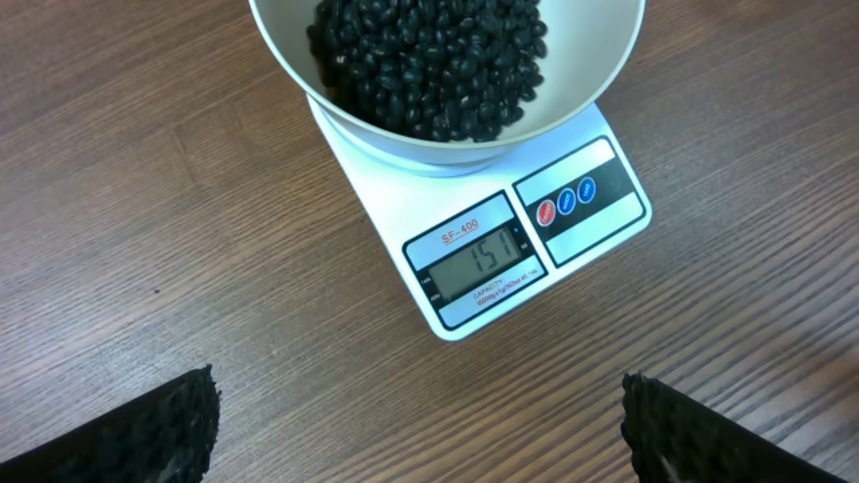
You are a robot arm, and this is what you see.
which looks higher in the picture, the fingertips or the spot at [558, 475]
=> The fingertips
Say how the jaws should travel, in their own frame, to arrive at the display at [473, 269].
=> 2.4 centimeters to the right; 4.9 centimeters down; 14.3 centimeters forward
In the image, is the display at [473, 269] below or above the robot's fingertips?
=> Above
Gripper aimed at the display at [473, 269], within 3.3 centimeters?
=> No
